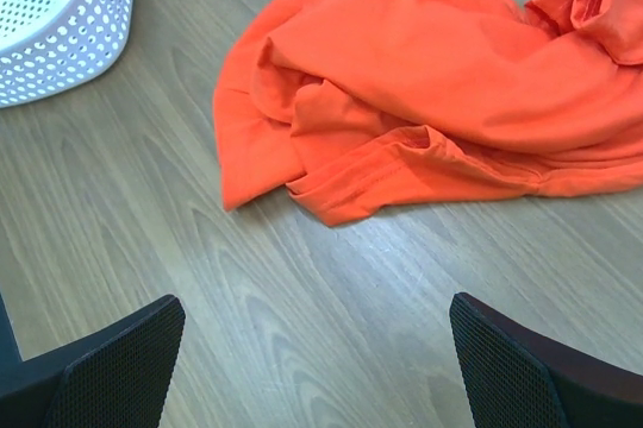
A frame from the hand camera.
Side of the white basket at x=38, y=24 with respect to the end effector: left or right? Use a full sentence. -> To bring the tool in line with the white basket, nudge it left.
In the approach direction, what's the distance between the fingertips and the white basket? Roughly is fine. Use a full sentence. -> Ignoring sideways offset, the white basket is ahead of the fingertips along the tool axis by 291 mm.
